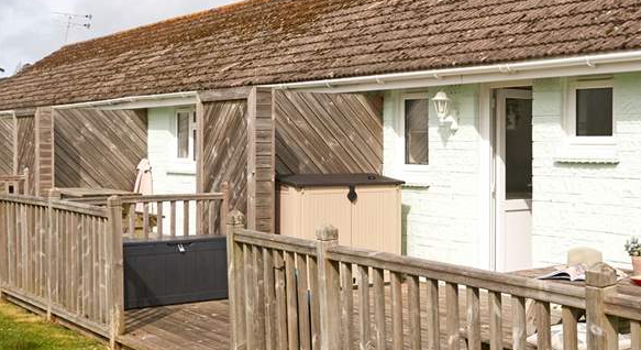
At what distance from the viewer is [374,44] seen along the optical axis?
1179 centimetres

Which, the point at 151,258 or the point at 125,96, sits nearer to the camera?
the point at 151,258

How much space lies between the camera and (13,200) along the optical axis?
33.5 feet

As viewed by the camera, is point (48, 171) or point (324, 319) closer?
point (324, 319)

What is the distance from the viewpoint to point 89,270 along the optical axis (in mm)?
8470

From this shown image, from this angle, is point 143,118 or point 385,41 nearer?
point 385,41

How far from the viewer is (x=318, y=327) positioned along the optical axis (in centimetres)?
530

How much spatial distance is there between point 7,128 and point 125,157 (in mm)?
4794

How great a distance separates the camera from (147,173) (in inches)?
599

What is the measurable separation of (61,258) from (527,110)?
17.7 ft

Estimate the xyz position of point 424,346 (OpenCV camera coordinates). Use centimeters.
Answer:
(89, 146, 768)

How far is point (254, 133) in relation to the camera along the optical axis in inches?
399

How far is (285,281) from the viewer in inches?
223

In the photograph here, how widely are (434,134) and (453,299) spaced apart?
6925 mm

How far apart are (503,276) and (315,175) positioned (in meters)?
6.92

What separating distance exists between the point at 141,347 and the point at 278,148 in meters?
3.57

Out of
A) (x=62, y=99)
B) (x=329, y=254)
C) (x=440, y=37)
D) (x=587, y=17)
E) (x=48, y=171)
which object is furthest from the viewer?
(x=62, y=99)

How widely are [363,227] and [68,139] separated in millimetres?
7972

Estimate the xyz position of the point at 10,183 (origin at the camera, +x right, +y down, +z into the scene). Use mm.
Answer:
(-5348, 151, 16709)

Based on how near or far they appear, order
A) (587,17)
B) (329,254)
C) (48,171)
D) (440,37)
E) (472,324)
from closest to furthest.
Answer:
(472,324), (329,254), (587,17), (440,37), (48,171)

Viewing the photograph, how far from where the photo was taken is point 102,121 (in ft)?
58.5

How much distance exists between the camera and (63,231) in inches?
353

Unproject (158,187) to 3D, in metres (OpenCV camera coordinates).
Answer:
(-2.98, 0.24, 17.54)
